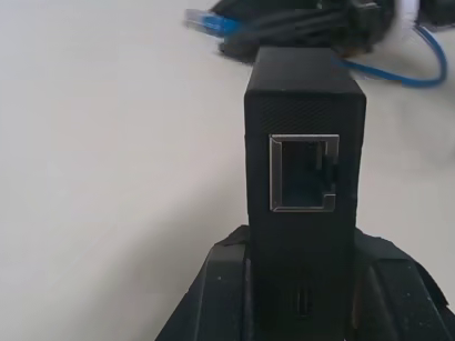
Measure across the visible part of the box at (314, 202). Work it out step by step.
True size ≈ 2.0 cm
Edge pixels: (248, 202), (356, 202)
Apparent size = 356 - 248 = 108 px
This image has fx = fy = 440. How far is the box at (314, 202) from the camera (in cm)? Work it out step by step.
Distance = focal length × true size / apparent size = 440 × 2.0 / 108 = 8.1 cm
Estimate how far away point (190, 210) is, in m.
0.168
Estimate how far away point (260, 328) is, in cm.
8.8
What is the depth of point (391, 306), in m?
0.068
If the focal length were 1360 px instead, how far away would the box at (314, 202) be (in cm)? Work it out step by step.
Distance = focal length × true size / apparent size = 1360 × 2.0 / 108 = 25.2 cm
